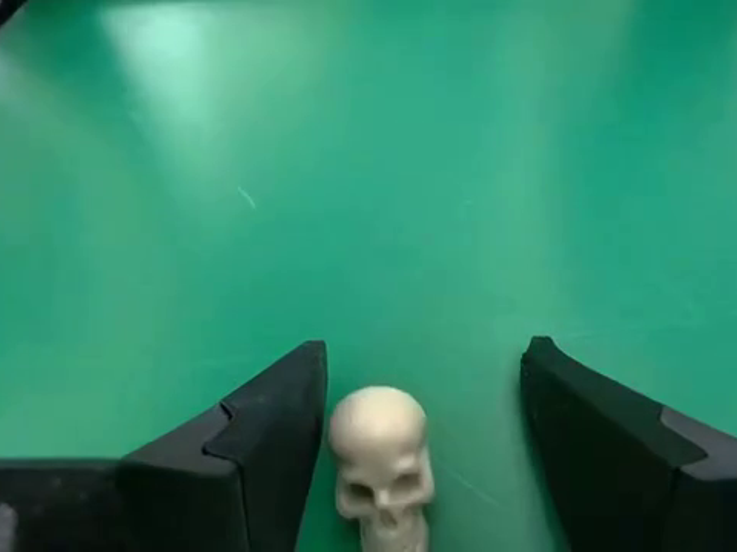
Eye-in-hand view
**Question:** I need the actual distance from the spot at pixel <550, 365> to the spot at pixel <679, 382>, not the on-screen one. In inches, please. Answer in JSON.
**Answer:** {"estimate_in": 1.3}

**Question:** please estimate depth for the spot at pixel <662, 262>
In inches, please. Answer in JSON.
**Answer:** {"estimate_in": 4.6}

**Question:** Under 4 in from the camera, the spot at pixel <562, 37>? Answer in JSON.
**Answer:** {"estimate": false}

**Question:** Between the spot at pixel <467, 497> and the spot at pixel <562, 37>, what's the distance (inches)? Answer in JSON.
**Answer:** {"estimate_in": 6.2}

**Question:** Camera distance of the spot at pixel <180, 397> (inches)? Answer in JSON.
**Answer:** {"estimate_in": 4.6}

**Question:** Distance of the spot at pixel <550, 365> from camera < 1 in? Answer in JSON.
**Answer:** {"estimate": false}

